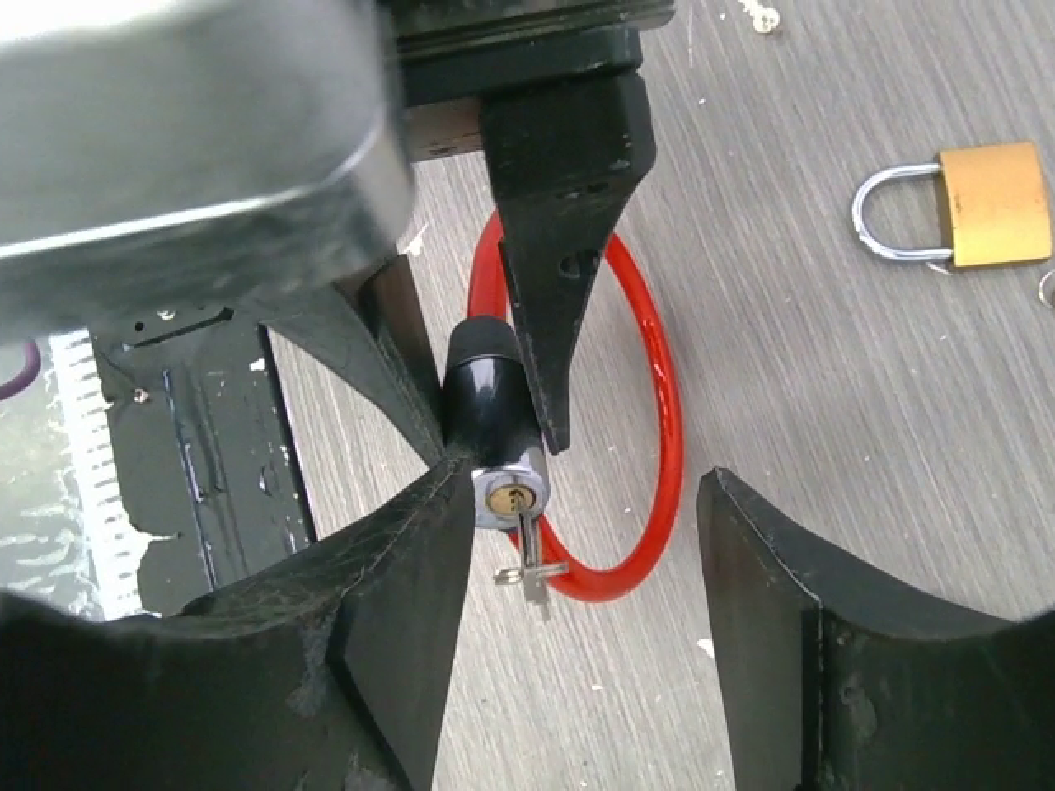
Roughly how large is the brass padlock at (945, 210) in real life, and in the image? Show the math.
Actual size ≈ 10.1 cm
Edges: (852, 220), (1047, 200)
Size in the image = sqrt((1047 - 852)^2 + (220 - 200)^2) = 196 px
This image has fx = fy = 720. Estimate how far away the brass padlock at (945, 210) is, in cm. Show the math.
Distance = focal length * actual size / size in the image = 720 * 10.1 / 196 = 37.1 cm
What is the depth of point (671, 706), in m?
0.374
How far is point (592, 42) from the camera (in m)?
0.088
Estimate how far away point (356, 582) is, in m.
0.083
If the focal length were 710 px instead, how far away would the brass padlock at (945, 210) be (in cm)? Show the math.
Distance = focal length * actual size / size in the image = 710 * 10.1 / 196 = 36.6 cm
